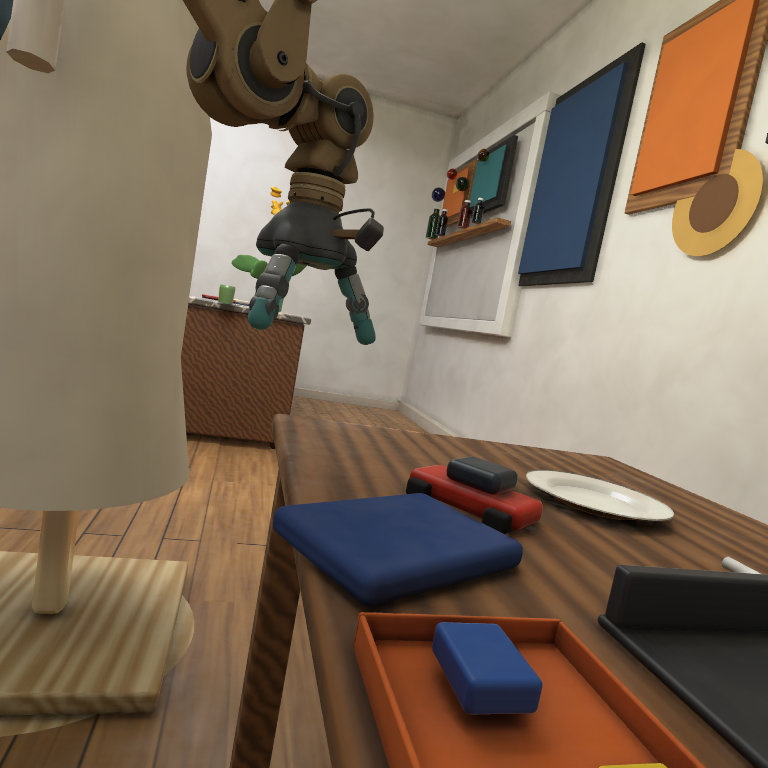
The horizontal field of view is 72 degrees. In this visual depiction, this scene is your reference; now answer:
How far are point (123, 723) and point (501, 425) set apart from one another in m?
3.070

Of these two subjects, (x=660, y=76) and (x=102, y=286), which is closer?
(x=102, y=286)

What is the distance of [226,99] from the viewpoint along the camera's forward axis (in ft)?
1.592

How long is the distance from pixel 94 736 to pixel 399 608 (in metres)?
1.075

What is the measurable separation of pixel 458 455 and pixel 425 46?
15.194 feet

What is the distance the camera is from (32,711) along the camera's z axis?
3.472ft

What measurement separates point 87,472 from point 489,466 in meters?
0.889

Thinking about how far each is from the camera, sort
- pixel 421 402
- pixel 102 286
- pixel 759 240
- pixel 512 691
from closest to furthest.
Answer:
1. pixel 512 691
2. pixel 102 286
3. pixel 759 240
4. pixel 421 402

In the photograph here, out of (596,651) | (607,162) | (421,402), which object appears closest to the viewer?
(596,651)

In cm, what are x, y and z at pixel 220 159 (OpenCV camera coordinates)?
(-160.6, -220.5, 522.2)

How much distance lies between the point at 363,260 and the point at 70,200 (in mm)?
4806

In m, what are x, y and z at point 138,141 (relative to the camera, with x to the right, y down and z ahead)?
(-0.486, -0.480, 1.052)

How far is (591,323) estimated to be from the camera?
2.984 m

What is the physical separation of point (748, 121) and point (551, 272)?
1.341m

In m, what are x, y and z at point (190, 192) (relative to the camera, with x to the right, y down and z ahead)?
(-0.431, -0.427, 1.185)

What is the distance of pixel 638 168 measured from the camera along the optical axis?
2.706 metres

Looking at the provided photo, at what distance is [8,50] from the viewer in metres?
0.877

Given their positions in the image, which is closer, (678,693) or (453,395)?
(678,693)

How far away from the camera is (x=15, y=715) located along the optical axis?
1057 mm

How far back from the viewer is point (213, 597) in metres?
1.598

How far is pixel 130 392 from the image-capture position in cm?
112.9

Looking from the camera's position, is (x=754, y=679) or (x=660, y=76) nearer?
(x=754, y=679)

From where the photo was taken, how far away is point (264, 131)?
5.281 metres
